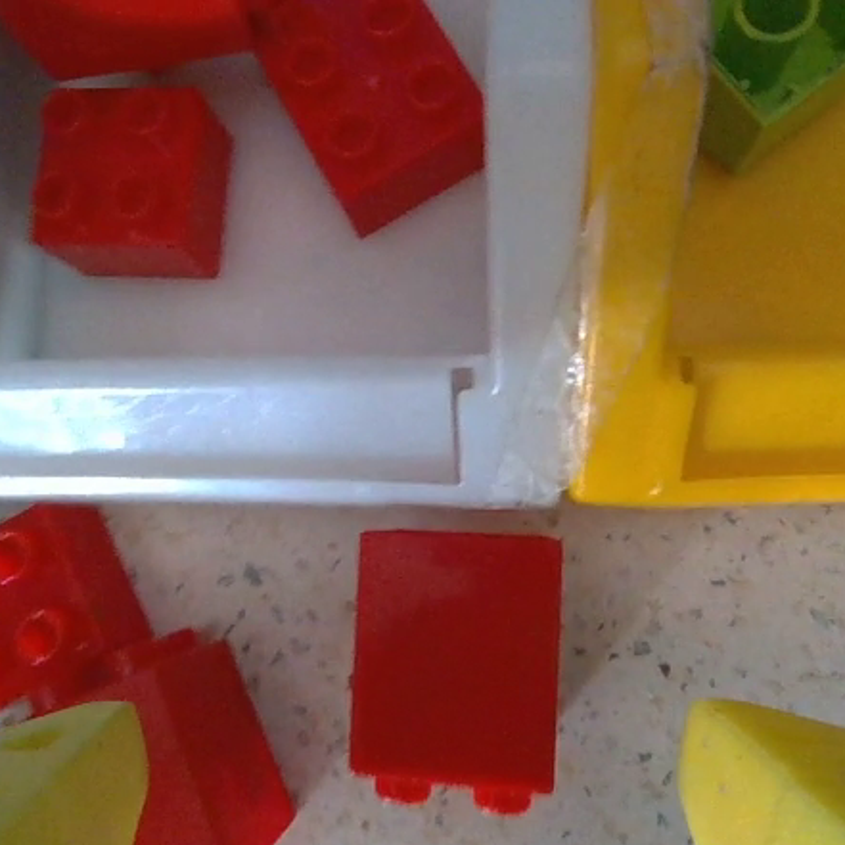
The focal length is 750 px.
With columns numbered from the left edge, is the column shift that would bring the white bin at (167,428) to the centre negative or positive?
Positive.
If arms enter from the left and right edges of the photo and the nearer arm always does the grasp, should the right arm take the white bin at (167,428)?
No.
